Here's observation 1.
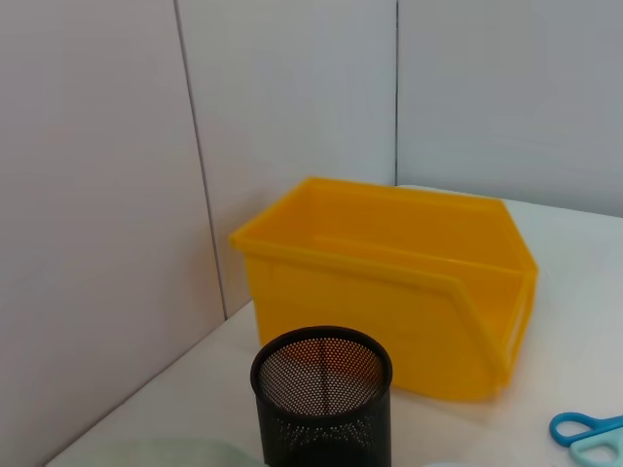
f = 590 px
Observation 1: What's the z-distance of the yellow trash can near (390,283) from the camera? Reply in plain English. The depth of the yellow trash can near (390,283) is 416 millimeters.
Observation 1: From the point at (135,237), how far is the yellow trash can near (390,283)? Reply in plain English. The point at (135,237) and the yellow trash can near (390,283) are 195 millimeters apart.
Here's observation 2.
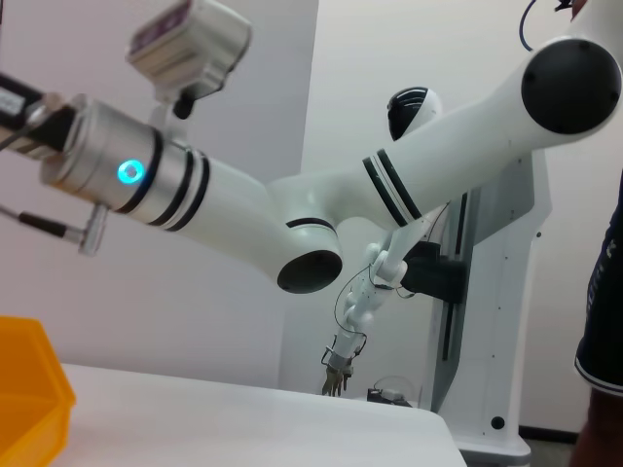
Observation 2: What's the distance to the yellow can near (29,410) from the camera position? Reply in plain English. The estimated depth of the yellow can near (29,410) from the camera is 453 millimeters.
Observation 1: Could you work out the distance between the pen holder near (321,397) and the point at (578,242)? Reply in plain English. The pen holder near (321,397) and the point at (578,242) are 407 millimeters apart.
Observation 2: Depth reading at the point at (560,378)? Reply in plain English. The distance between the lens and the point at (560,378) is 2719 millimeters.
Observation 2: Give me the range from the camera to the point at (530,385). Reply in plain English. Measured from the camera, the point at (530,385) is 2724 millimeters away.
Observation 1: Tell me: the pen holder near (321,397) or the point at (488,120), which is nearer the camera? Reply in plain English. Of the pen holder near (321,397) and the point at (488,120), the camera is closer to the pen holder near (321,397).
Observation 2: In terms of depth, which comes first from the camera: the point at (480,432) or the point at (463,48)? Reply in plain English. In the comparison between the point at (480,432) and the point at (463,48), the closer to the camera is the point at (480,432).
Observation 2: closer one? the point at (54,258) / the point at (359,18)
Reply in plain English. Of the point at (359,18) and the point at (54,258), the one nearer the lens is the point at (54,258).
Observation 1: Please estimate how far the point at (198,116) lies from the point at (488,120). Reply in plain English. A straight line from the point at (198,116) to the point at (488,120) would be 445 millimeters long.
